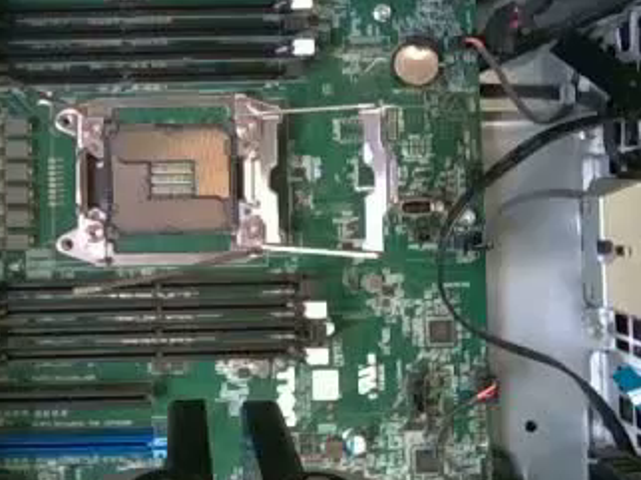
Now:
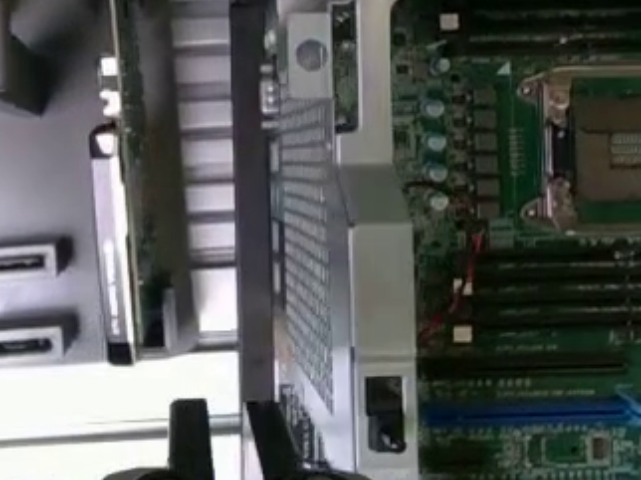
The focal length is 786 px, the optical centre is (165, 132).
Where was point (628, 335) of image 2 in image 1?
[165, 366]
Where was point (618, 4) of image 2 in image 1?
[161, 34]
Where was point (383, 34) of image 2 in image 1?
out of view
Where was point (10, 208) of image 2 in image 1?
out of view
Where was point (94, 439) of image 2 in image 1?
out of view
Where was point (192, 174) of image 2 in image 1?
out of view
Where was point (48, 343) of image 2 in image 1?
out of view
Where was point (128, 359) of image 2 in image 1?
out of view
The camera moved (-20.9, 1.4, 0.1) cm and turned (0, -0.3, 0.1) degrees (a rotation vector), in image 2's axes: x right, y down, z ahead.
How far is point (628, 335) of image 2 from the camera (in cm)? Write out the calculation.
In image 1: (165, 366)
Lens distortion: small
Without the rotation = (165, 366) rotated by (0, 0.3, -0.1) degrees = (170, 366)
Parallax in x = 170 - 628 = -458 px
Pixels from centre = 170 - 165 = 5 px
Depth = (focal length * move right - pixels from centre * move ahead) / parallax = (786 * (-20.9) - 5 * 0.1) / (-458) = (-16427.4 - 0.5) / (-458) = -16427.9 / (-458) = 35.9 cm
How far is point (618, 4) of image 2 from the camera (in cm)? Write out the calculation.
In image 1: (161, 34)
Lens distortion: small
Without the rotation = (161, 34) rotated by (0, 0.3, -0.1) degrees = (165, 34)
Parallax in x = 165 - 618 = -453 px
Pixels from centre = 165 - 165 = 0 px
Depth = (focal length * move right - pixels from centre * move ahead) / parallax = (786 * (-20.9) - 0 * 0.1) / (-453) = (-16427.4 - 0) / (-453) = -16427.4 / (-453) = 36.3 cm
